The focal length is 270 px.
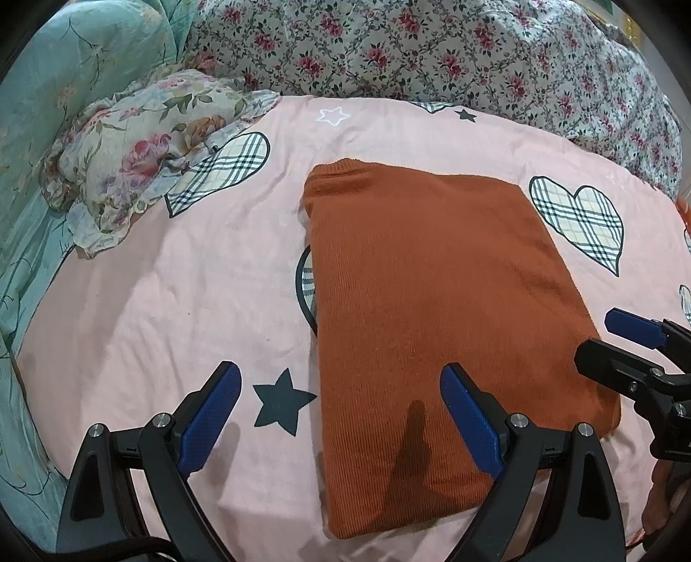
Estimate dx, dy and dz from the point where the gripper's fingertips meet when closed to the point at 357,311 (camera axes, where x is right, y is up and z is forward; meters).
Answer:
(0.012, 0.020, 0.042)

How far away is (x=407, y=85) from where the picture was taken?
15.64 inches

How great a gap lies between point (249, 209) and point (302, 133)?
17.6 centimetres

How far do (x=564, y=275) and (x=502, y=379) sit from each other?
4.96 inches

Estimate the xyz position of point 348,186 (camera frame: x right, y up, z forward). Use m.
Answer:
(0.008, 0.102, 0.250)

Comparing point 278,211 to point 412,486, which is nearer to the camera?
point 412,486

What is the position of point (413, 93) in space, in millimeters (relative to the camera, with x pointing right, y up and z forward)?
(146, 387, 407)

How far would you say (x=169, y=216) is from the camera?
0.295 metres

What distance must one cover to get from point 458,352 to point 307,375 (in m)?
0.102

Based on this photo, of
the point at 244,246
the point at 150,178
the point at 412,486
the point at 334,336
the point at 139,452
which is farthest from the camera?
the point at 150,178

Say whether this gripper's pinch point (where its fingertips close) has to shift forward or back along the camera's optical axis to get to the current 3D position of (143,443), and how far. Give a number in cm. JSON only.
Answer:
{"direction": "back", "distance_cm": 7.7}

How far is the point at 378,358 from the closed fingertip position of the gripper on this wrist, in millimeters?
33

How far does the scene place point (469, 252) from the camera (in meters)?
0.193

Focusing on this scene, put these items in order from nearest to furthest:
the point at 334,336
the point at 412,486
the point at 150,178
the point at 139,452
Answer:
the point at 139,452 → the point at 412,486 → the point at 334,336 → the point at 150,178

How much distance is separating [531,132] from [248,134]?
0.537m

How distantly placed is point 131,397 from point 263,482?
13.8 centimetres

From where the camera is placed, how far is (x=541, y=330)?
15.5cm

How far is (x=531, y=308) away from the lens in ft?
0.542

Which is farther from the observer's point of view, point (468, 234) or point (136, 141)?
point (136, 141)

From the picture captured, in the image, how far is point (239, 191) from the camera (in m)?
0.308

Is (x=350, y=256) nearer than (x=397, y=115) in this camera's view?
Yes

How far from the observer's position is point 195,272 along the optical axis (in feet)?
0.778

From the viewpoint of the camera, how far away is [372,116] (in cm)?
37.6

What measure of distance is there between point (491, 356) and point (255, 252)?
0.221 meters

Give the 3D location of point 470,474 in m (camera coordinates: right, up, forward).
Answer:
(0.074, -0.105, 0.110)

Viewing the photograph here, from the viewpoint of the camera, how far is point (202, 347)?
7.51 inches

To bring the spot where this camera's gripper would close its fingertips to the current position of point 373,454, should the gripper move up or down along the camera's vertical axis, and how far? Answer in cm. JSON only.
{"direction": "down", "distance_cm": 5.4}
